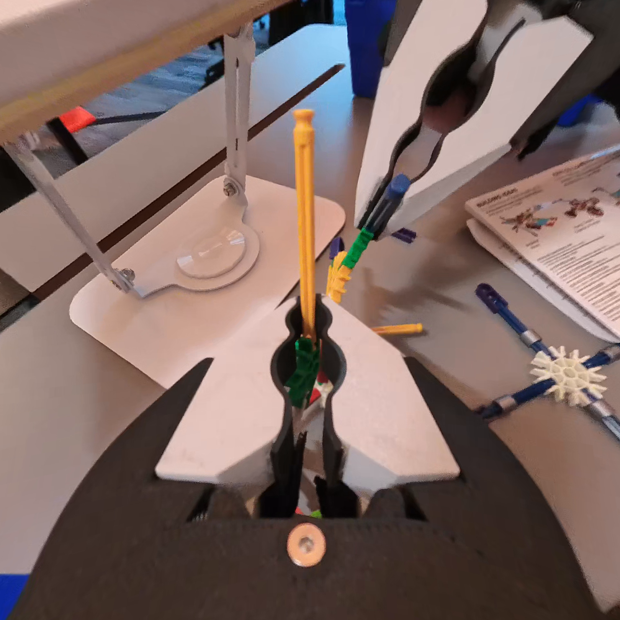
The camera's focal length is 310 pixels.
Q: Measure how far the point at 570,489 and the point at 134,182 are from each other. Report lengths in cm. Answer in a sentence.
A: The actual distance between the point at 570,489 and the point at 134,182 is close to 47.9 centimeters.
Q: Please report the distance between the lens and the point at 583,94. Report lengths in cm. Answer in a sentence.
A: From the lens, the point at 583,94 is about 12.4 centimeters away.
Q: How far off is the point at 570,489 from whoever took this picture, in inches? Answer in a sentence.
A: The point at 570,489 sits 6.2 inches from the camera.
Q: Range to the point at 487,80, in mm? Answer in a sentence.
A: The point at 487,80 is at a depth of 134 millimeters.
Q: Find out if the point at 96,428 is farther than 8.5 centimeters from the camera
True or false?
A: True.
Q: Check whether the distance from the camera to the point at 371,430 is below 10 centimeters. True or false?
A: True.
